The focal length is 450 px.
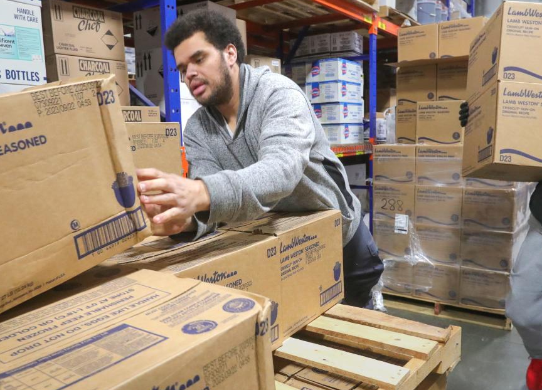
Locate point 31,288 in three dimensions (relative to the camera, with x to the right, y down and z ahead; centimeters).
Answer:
(-42, 17, 83)

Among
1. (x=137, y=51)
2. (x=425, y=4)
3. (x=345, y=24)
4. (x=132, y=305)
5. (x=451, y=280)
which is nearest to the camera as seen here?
(x=132, y=305)

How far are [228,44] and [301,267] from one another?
2.87 feet

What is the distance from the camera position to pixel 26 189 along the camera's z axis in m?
0.81

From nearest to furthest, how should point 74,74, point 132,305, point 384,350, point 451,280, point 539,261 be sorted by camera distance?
point 132,305, point 384,350, point 539,261, point 74,74, point 451,280

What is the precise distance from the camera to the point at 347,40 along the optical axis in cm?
462

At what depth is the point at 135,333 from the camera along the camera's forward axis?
27.6 inches

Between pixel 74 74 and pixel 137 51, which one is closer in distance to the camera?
pixel 74 74

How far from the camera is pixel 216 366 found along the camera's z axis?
66 cm

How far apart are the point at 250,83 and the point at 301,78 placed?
329cm

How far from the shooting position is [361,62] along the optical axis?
189 inches

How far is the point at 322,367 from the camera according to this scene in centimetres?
130

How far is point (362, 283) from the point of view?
2.02m

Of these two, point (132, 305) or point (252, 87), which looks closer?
point (132, 305)

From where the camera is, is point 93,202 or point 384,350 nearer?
point 93,202

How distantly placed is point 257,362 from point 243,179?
534mm

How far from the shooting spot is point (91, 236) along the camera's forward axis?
0.90 m

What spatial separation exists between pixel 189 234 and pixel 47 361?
72 cm

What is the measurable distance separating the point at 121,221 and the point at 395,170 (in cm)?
325

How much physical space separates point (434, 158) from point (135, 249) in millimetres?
2940

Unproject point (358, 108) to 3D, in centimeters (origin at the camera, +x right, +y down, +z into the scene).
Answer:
(87, -86, 448)

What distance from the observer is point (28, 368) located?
62 cm

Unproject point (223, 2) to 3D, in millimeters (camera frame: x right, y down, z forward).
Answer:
(-344, -1443, 3525)
